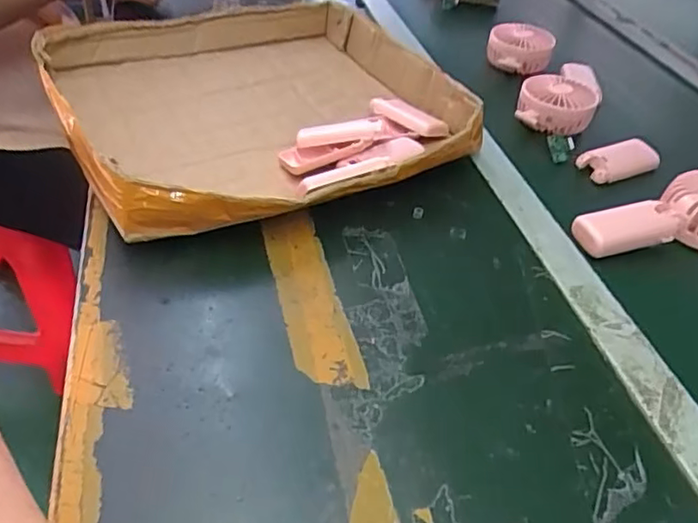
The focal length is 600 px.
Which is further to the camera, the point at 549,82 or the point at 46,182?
the point at 46,182

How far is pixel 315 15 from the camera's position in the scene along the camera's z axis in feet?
2.777

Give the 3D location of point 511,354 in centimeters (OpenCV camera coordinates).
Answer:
(12.6, 7.2, 47.1)

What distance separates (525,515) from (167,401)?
242mm

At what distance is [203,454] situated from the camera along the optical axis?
0.378m

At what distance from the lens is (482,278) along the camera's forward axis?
52.8 centimetres

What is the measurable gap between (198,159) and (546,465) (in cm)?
44.7

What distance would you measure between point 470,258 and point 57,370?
997mm

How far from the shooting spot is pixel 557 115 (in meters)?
0.728

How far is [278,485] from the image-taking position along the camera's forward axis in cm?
36.5

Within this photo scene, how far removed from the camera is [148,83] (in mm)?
727

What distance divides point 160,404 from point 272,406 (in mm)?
76

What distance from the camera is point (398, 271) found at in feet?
1.722

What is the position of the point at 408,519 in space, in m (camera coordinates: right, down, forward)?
(0.035, 0.156, 0.362)

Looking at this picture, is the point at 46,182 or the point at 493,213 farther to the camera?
the point at 46,182

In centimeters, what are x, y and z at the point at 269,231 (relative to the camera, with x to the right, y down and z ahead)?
(-7.3, -2.7, 54.1)

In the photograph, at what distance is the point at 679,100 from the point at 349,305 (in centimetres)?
68.8

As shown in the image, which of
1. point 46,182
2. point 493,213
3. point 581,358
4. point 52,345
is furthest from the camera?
point 52,345

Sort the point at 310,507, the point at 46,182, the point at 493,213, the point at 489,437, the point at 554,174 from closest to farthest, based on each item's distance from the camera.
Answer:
the point at 310,507 → the point at 489,437 → the point at 493,213 → the point at 554,174 → the point at 46,182

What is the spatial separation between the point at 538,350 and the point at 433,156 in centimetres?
21.7

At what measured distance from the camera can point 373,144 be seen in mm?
629

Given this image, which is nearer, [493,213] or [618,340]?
[618,340]

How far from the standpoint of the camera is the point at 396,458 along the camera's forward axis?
0.391 m
